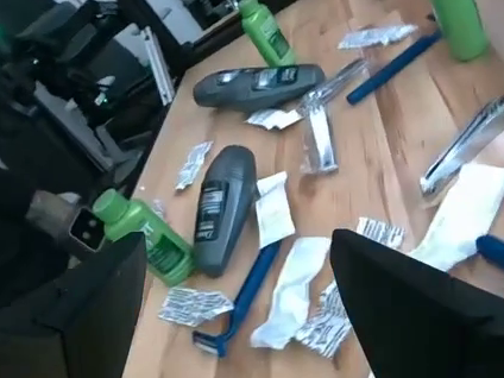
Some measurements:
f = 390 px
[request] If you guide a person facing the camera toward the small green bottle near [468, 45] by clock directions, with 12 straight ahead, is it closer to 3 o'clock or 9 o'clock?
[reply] 9 o'clock.
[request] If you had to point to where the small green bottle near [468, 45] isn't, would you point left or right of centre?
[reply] Left.
